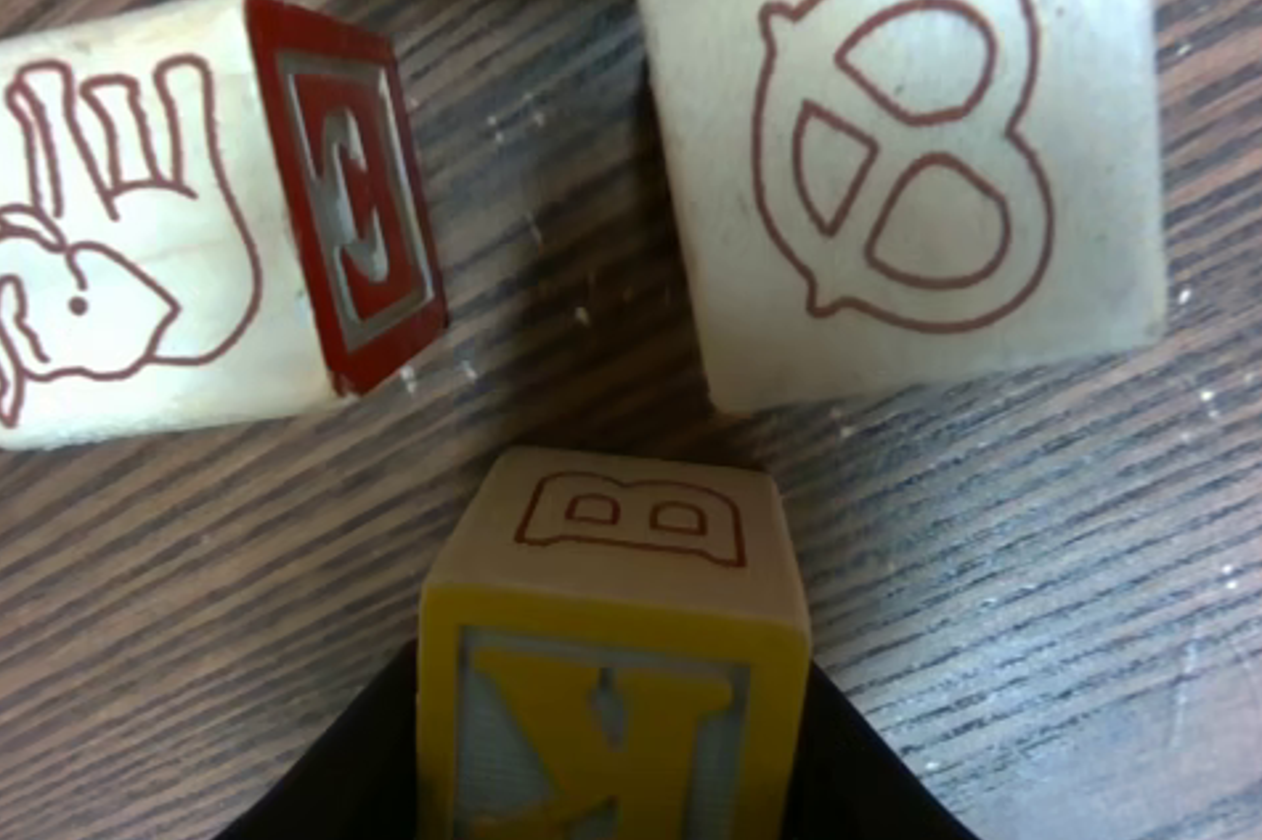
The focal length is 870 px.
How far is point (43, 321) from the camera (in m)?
0.063
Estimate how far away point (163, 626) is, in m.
0.106
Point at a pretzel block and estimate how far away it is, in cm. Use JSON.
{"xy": [916, 144], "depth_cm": 5.2}
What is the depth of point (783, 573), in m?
0.073
